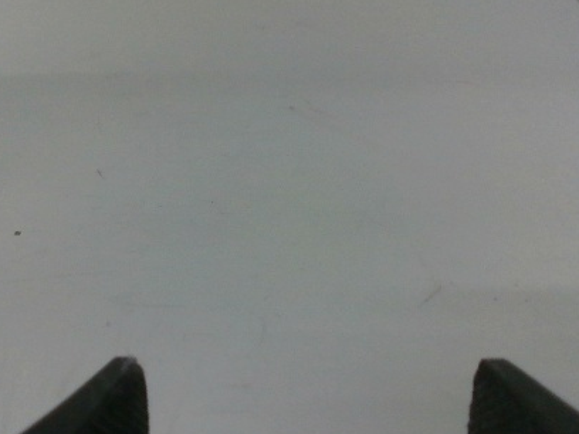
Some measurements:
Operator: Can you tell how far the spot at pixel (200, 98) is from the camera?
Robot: 440 mm
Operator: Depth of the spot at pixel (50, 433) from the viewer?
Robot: 85 mm
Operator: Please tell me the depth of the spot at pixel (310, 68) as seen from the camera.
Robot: 468 mm
